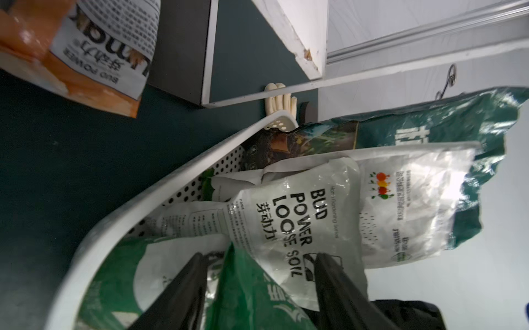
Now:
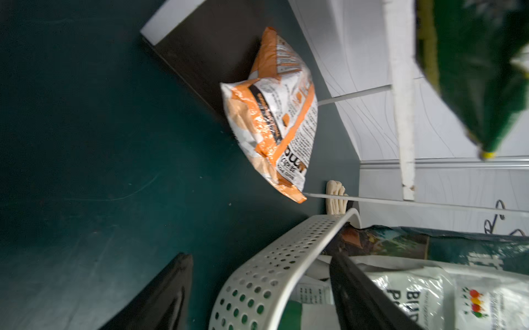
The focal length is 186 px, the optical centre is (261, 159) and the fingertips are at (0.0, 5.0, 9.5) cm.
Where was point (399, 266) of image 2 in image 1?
[308, 166]
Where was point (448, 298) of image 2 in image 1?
[355, 187]
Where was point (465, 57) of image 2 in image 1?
out of view
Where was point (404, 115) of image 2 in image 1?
out of view
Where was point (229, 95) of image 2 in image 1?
out of view
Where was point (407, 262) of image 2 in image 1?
[315, 159]
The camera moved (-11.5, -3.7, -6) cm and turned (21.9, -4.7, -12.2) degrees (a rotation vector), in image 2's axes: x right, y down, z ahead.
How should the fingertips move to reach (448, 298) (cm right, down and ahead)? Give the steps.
Same point in image 1: (355, 187)
Lens distortion: small
Corrected for the turn = (355, 187) rotated by (-21.9, 4.7, 12.2) degrees = (375, 299)
Shift in x = 375 − 448 = -73 px
Pixels from centre = 375 − 261 = 114 px
Depth = (focal length × move right − pixels from centre × move ahead) / shift = (186 × (-11.5) − 114 × (-6)) / (-73) = (-2139 − (-684)) / (-73) = -1455 / (-73) = 19.9 cm
Right of the camera ≈ 20.1 cm
Down from the camera ≈ 14.0 cm
Offset = (right, down, depth) − fingertips = (20.1, 14.0, 19.9) − (0.0, 5.0, 9.5) = (20.1, 9.0, 10.4) cm
Between the fingers? no
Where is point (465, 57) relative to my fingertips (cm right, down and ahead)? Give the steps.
Same point in image 1: out of view, so can't triangulate
Estimated depth ≈ 9.4 cm
Right of the camera ≈ 10.4 cm
Down from the camera ≈ -4.9 cm
Offset = (right, down, depth) − fingertips = (10.4, -4.9, 9.4) − (0.0, 5.0, 9.5) = (10.4, -9.9, -0.1) cm
Between the fingers? no
